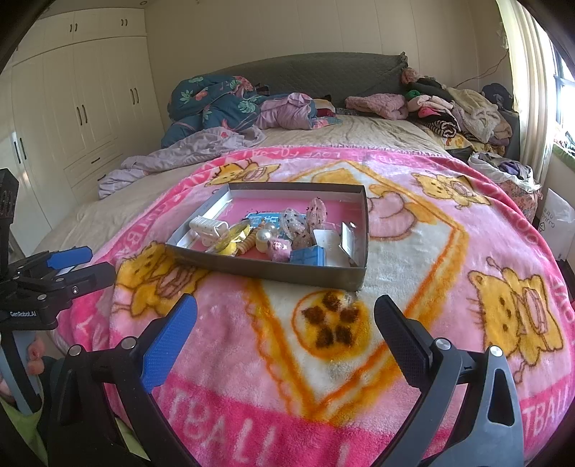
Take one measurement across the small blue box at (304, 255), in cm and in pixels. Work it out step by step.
True size ≈ 4.3 cm
Opposite edges: (290, 255), (324, 255)
Apparent size = 324 - 290 = 34 px
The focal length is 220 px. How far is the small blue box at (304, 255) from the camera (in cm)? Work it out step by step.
Distance = focal length * true size / apparent size = 220 * 4.3 / 34 = 27.8 cm
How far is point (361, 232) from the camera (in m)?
0.34
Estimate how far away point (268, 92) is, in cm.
172.8
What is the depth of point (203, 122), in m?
1.13
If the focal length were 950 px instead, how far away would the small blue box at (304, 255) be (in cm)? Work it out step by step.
Distance = focal length * true size / apparent size = 950 * 4.3 / 34 = 120.1 cm
